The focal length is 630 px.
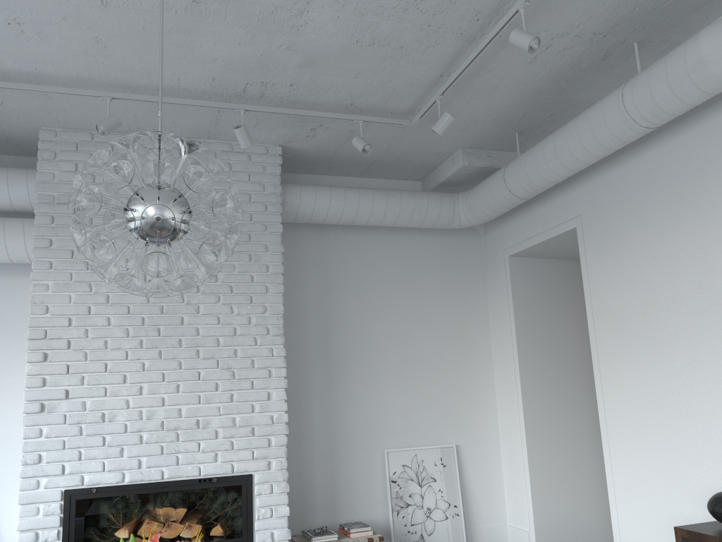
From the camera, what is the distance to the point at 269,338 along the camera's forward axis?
4432 mm

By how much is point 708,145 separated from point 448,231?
257cm

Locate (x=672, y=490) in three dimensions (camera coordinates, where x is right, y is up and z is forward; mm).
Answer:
(1807, -1275, 3629)

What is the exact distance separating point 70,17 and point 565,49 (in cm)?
267

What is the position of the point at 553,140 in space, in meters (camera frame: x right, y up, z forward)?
(1.25, 0.85, 4.04)

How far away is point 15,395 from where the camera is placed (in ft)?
14.5

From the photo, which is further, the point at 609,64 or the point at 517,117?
the point at 517,117

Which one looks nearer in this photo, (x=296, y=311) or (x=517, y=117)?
(x=517, y=117)

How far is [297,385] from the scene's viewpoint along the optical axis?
16.5 ft

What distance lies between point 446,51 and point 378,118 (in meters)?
0.81

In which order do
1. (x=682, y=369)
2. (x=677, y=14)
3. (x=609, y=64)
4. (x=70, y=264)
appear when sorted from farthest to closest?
(x=70, y=264) → (x=609, y=64) → (x=682, y=369) → (x=677, y=14)

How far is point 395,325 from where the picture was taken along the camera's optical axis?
5.38m

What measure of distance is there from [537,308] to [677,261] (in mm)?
1829

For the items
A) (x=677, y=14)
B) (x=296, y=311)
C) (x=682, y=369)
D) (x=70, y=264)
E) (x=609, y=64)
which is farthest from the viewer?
(x=296, y=311)

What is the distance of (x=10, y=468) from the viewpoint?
4.31 m

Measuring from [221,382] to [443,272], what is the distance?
2293mm

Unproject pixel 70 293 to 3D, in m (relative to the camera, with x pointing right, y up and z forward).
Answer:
(-1.91, -0.15, 4.11)

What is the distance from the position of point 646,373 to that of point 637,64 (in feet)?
6.01

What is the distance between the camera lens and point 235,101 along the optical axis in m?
4.05

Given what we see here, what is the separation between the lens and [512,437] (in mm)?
5279

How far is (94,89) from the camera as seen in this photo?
12.2 feet

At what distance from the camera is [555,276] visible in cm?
550

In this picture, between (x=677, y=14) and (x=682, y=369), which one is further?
(x=682, y=369)
